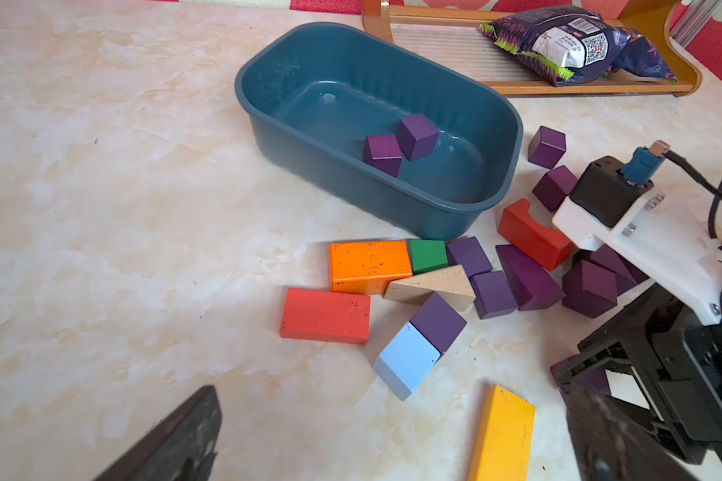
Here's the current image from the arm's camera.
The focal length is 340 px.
length (the red slab): 60 millimetres
the light-blue block seen at column 407, row 358 to the tan wedge seen at column 431, row 284 dist: 53 millimetres
point-to-point distance the red slab seen at column 325, row 315–the orange block seen at column 369, row 265: 44 millimetres
the orange block seen at column 369, row 265 camera distance: 250 millimetres
the tan wedge distance from viewpoint: 250 millimetres
the yellow bar depth: 211 millimetres
